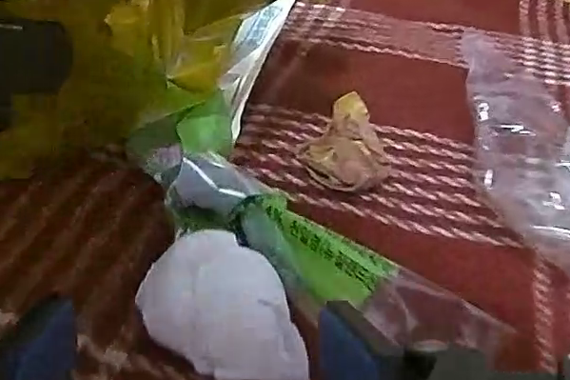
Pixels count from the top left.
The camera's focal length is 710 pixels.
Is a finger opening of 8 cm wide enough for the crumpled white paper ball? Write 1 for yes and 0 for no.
1
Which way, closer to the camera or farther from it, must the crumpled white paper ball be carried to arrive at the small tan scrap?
farther
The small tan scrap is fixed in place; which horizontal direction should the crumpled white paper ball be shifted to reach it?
right
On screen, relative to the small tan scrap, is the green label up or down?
down
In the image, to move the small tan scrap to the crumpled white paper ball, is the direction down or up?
down
